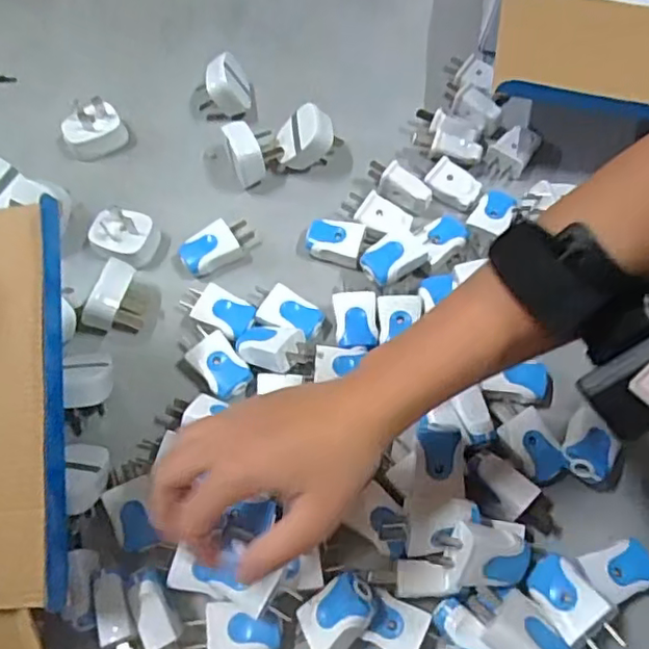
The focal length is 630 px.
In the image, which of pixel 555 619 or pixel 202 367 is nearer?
pixel 555 619

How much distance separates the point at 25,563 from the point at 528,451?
298 mm

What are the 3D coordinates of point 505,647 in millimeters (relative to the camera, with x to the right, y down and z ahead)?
(96, 171, 332)

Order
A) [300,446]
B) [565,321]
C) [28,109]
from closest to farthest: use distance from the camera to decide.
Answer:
1. [565,321]
2. [300,446]
3. [28,109]

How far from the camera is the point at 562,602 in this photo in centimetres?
34.5

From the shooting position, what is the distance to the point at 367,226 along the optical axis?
1.591 ft

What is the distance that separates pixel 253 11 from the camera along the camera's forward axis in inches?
23.88

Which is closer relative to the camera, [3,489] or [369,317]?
[3,489]

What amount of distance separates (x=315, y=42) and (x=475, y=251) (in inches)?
11.49

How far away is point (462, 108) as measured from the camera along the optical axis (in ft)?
1.741

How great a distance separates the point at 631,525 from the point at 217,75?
1.472ft

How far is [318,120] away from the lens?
1.626ft

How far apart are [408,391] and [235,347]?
0.192 m

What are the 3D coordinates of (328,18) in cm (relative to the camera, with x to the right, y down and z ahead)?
(0.4, -30.2, 62.0)

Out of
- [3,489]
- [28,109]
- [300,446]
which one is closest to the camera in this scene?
[300,446]

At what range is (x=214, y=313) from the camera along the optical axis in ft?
1.469

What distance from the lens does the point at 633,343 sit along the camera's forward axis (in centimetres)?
25.0

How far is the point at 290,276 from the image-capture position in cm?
48.4

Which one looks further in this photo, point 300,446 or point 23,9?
point 23,9

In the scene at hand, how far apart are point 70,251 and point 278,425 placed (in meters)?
0.286

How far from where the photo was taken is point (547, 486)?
0.407 meters

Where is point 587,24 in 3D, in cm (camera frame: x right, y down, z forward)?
(20.3, -23.2, 48.6)

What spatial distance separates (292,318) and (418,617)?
0.207 meters
